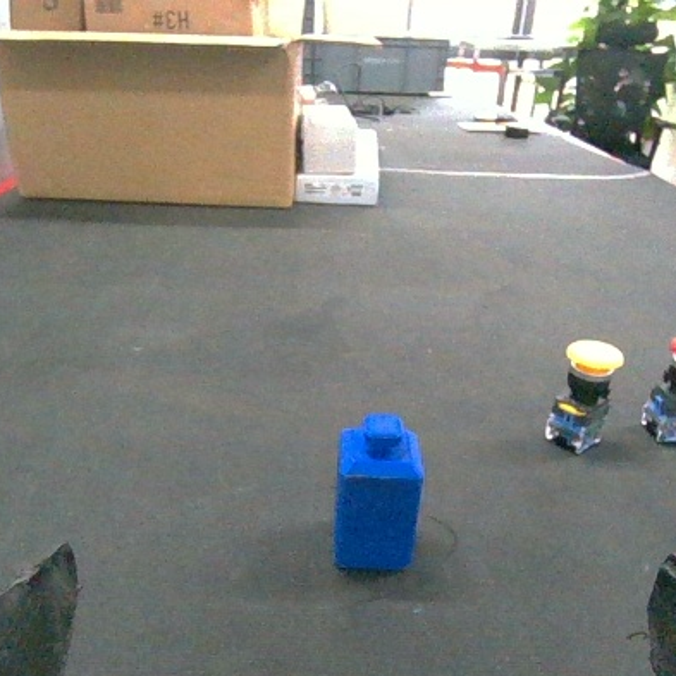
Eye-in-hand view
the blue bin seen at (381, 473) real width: 4.7 cm.
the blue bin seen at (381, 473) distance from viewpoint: 38.2 cm.
